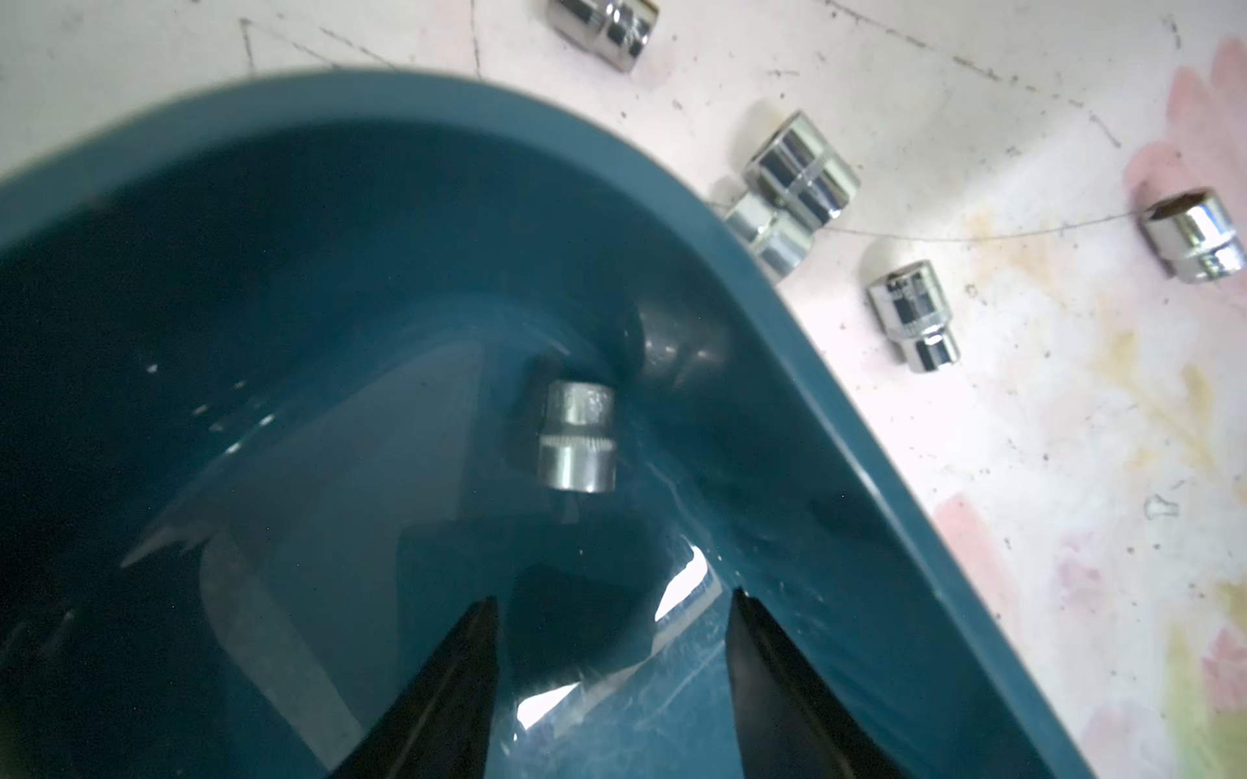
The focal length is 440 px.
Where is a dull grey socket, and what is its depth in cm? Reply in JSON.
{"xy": [573, 445], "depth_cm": 10.1}
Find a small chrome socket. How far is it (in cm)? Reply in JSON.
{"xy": [906, 296], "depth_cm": 12.7}
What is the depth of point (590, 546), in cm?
11.3
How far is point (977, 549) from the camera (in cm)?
14.7
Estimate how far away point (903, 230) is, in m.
0.143
